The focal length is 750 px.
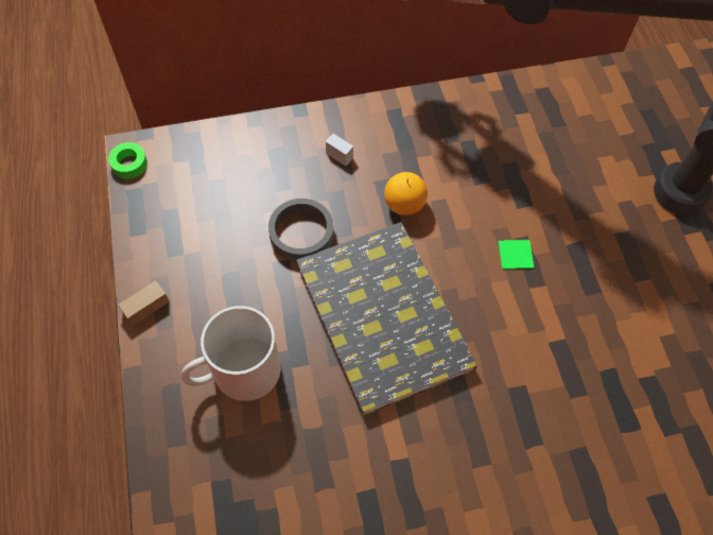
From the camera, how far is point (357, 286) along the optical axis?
104.3 cm

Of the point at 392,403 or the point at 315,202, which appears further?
the point at 315,202

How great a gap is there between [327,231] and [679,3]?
1.725ft

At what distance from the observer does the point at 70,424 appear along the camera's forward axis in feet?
5.201

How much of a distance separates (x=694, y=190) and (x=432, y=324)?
1.436 feet

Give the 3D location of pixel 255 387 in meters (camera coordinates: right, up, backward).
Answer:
(-0.129, -0.153, -0.949)

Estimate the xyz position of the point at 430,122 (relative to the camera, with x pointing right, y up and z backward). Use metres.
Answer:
(0.118, 0.233, -1.207)

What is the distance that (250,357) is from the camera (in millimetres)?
1008

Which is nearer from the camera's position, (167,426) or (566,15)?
(167,426)

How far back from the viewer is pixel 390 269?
3.467 feet

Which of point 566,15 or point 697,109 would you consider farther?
point 566,15

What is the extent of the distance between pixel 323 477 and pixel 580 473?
323 mm

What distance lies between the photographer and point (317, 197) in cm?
113.6

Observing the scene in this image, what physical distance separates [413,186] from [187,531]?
551 mm

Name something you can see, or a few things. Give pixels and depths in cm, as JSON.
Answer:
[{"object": "mug", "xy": [238, 350], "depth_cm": 101.2}, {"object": "block", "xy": [338, 150], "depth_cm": 114.2}]

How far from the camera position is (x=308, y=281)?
1.045m

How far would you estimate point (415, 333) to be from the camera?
1.011 metres

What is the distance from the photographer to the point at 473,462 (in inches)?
37.45
